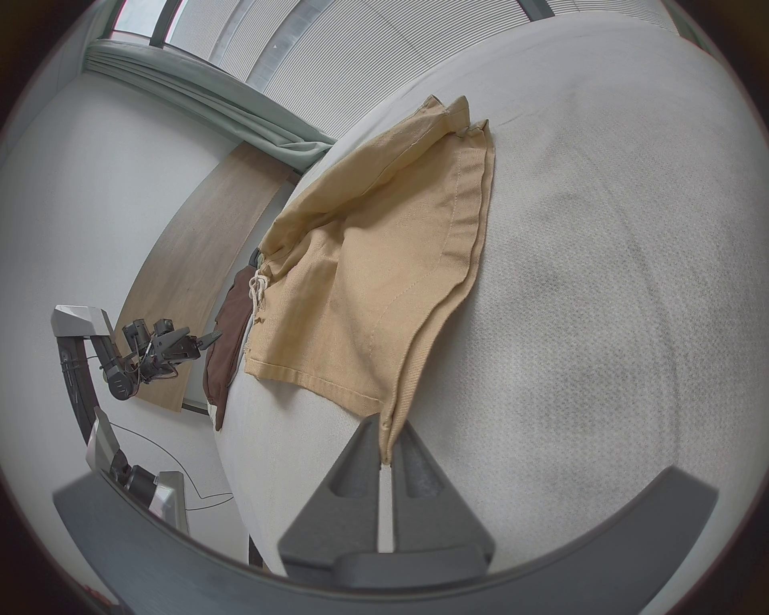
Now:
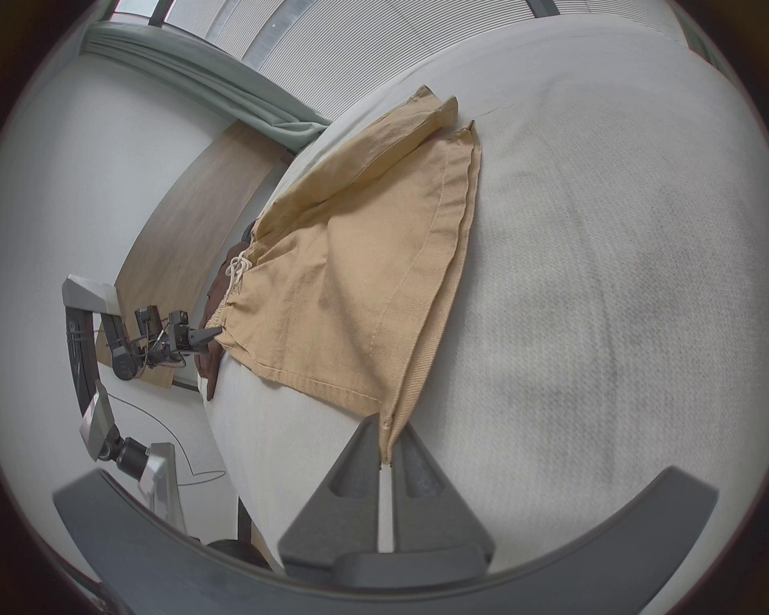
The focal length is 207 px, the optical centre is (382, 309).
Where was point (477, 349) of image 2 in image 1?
[523, 434]
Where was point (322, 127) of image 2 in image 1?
[327, 146]
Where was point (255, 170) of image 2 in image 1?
[262, 191]
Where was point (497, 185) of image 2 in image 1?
[537, 212]
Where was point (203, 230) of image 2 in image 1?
[212, 252]
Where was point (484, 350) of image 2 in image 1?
[532, 436]
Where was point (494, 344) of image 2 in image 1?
[544, 430]
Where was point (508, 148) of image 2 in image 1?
[543, 163]
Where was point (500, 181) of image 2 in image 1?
[539, 205]
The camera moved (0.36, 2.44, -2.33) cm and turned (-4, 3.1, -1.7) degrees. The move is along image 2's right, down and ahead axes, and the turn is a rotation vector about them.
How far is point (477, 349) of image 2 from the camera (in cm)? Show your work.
Same point in image 1: (523, 434)
Lens distortion: too large to triangulate
Depth by eye ≈ 8.9 cm
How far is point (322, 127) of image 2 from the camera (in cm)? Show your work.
Same point in image 1: (327, 146)
Lens distortion: too large to triangulate
Depth by eye ≈ 90.9 cm
